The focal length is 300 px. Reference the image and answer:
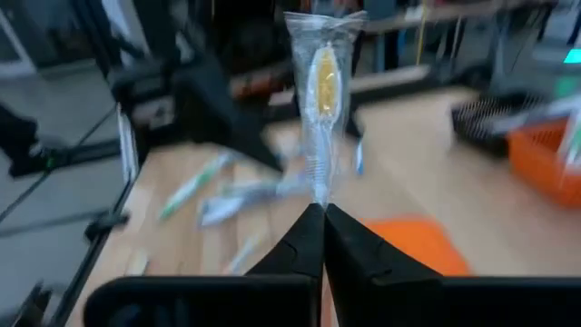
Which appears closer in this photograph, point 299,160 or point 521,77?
point 299,160

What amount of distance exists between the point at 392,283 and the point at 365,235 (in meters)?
0.027

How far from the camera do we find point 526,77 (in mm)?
2825

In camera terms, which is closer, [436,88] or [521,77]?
[436,88]

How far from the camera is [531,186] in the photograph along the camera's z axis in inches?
14.73

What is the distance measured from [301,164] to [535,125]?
343mm

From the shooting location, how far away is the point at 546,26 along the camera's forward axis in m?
2.819

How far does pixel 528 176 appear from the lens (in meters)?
0.373

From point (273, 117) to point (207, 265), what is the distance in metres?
0.401

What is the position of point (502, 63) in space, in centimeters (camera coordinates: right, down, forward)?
(196.2, -94.6, 270.2)

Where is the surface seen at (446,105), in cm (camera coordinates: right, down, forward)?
(32.7, -12.5, 61.8)

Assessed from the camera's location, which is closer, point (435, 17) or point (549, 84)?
point (435, 17)

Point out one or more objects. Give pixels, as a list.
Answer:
- orange accent [322,91]

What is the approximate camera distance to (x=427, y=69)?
78.9 centimetres

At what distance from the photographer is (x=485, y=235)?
0.324 meters

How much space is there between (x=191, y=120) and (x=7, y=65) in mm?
6228

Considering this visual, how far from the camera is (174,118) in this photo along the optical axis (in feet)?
0.632

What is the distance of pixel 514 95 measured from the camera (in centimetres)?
50.6
